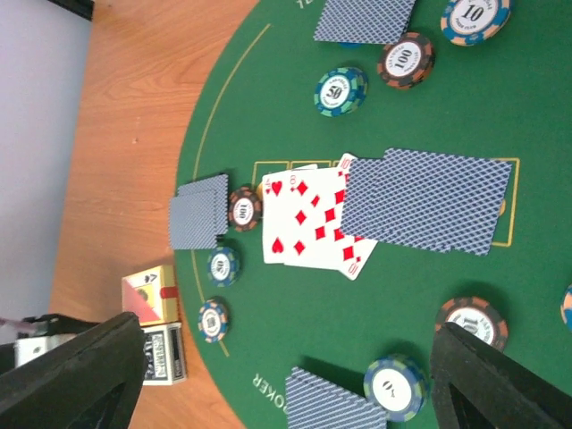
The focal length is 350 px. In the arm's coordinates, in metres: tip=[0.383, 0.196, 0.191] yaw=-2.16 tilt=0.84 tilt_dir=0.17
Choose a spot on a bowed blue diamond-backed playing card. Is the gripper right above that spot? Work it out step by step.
Bowed blue diamond-backed playing card: pixel (354, 21)
Spot straight below the gripper: (451, 291)
Gap right in the picture ≈ -0.063 m
Gap up in the picture ≈ 0.217 m
Picture right, in the arm's axes = (cos(yaw), sin(yaw)) = (cos(-2.16), sin(-2.16)) = (-0.556, -0.831)
Picture up, in the arm's axes = (-sin(yaw), cos(yaw)) = (0.831, -0.556)
Move = gap right * picture right + gap up * picture up = -0.063 * (-0.556, -0.831) + 0.217 * (0.831, -0.556) = (0.215, -0.068) m
New position = tip + move = (0.383, 0.196) + (0.215, -0.068) = (0.598, 0.128) m
Length of the move = sqrt(0.215^2 + (-0.068)^2) = 0.225 m
Lined up (within 0.02 m)? 0.225 >= 0.02, so no
